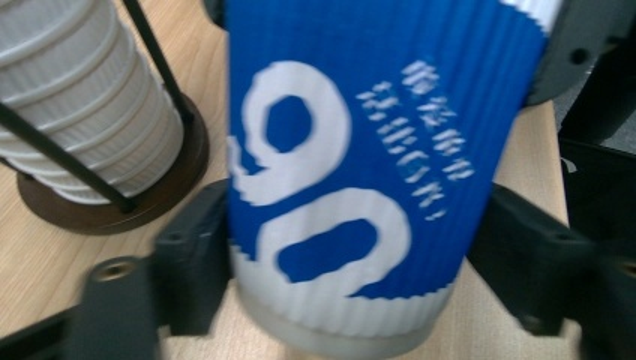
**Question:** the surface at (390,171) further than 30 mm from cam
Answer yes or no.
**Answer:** Yes

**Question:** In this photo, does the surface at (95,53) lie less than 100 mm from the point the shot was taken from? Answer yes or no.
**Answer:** No

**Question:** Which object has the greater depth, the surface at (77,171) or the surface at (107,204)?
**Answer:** The surface at (107,204)

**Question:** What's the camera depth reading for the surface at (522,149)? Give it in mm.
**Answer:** 205 mm

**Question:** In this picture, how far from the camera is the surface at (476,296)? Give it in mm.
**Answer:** 162 mm

